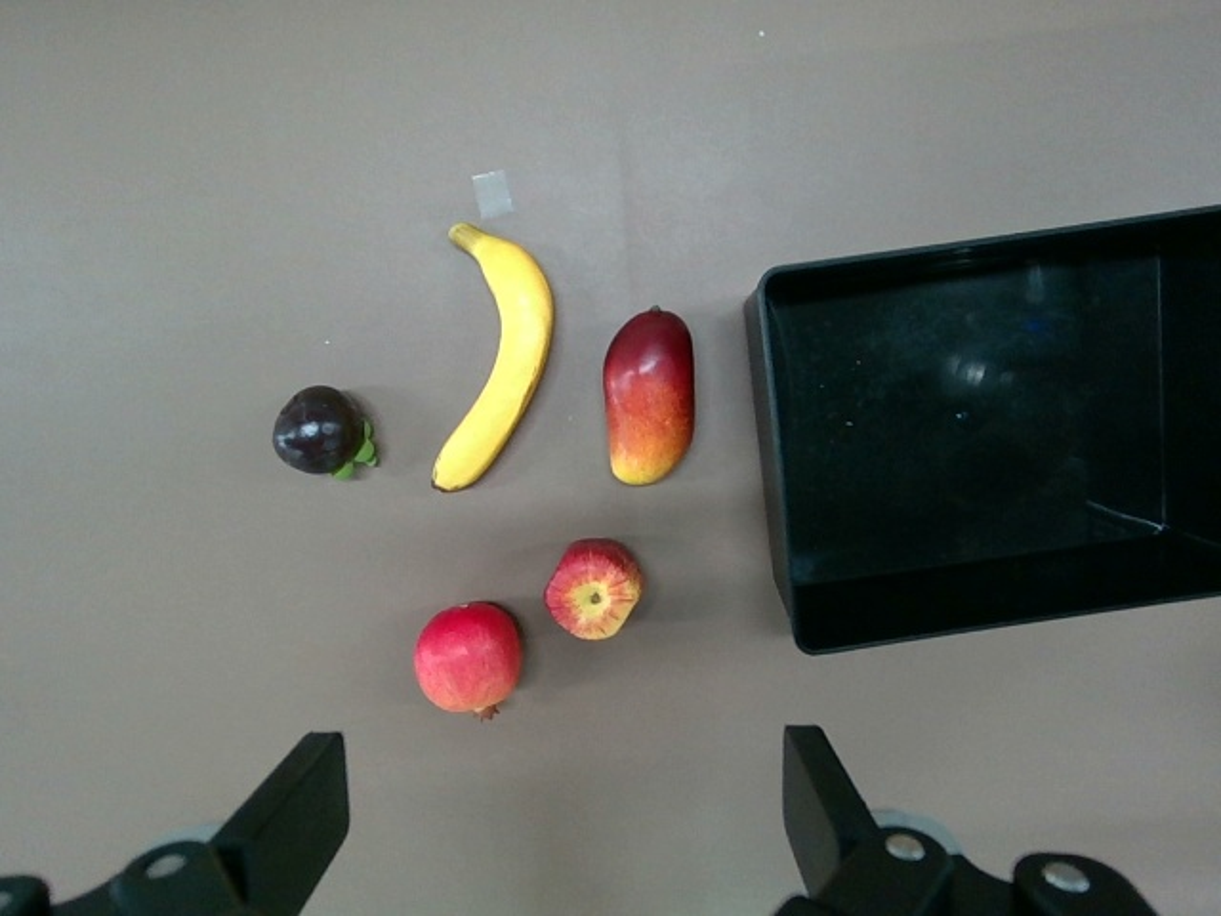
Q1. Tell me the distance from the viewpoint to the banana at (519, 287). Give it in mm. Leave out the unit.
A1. 509

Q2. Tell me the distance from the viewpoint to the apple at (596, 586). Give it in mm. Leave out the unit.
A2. 514

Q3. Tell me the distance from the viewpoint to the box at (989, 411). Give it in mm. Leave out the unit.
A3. 545

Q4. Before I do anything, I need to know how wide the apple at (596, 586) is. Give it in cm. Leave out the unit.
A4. 6.0

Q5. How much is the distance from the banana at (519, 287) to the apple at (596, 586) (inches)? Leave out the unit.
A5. 8.4

